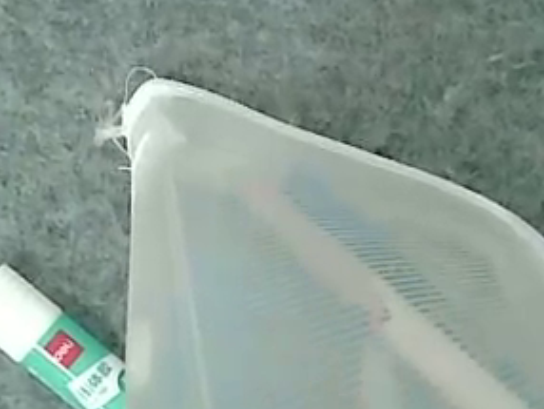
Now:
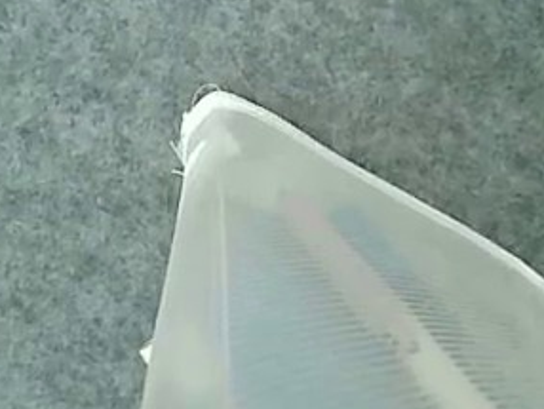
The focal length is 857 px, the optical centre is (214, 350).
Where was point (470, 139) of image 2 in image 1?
[264, 25]
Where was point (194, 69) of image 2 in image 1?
out of view
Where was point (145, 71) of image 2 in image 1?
out of view
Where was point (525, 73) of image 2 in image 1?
out of view
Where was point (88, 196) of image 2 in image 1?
out of view
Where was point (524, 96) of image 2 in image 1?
out of view
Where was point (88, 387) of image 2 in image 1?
out of view
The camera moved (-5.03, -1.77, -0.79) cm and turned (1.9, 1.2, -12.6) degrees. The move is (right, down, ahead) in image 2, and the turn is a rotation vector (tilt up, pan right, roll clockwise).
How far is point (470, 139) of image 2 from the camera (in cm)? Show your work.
Match in image 1: (264, 25)
Lens distortion: small
With the camera's turn undone = (264, 25) rotated by (-1.9, -1.2, 12.6) degrees = (311, 74)
Shift in x = 311 - 470 = -159 px
Pixels from centre = 311 - 214 = 97 px
Depth = (focal length * move right - pixels from centre * move ahead) / shift = (857 * (-5.03) - 97 * (-0.79)) / (-159) = (-4310.71 - (-76.63)) / (-159) = -4234.08 / (-159) = 26.6 cm
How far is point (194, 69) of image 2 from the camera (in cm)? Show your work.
Match in image 1: out of view, so can't triangulate
Estimated depth: about 25.5 cm
